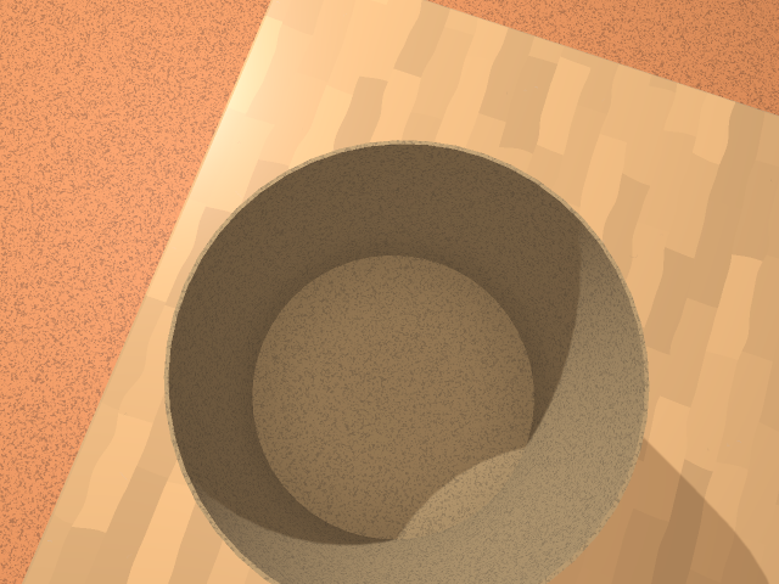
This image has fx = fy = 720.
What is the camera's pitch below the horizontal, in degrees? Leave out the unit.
77
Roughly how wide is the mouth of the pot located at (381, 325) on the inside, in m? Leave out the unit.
0.190
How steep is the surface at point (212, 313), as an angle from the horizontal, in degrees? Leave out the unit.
85
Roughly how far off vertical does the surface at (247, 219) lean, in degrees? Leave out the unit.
2
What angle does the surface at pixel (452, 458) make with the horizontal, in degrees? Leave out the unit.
0
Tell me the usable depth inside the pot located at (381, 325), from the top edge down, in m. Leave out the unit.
0.128
